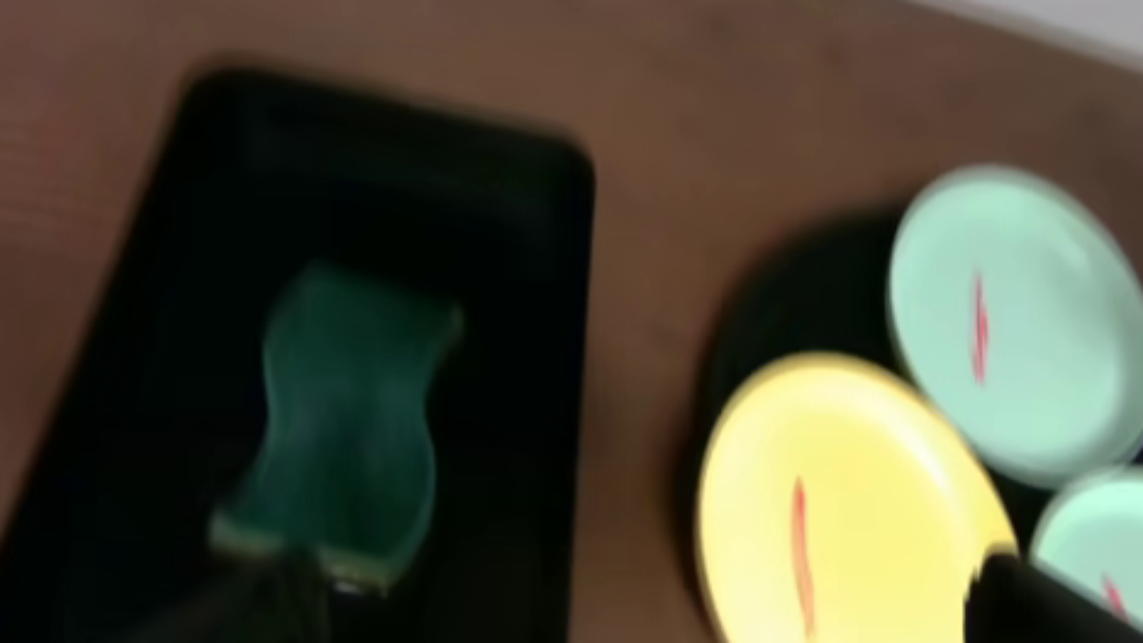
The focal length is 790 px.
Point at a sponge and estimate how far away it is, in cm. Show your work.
Pixel: (337, 415)
Opposite edges: (265, 408), (434, 456)
Apparent span = √((434 − 265)² + (456 − 408)²) = 176 px
True span ≈ 6.7 cm
Distance from the camera = focal length × true span / apparent span = 790 × 6.7 / 176 = 30.1 cm
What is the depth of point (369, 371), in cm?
32.7
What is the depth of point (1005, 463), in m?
0.42
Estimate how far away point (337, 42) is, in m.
0.42
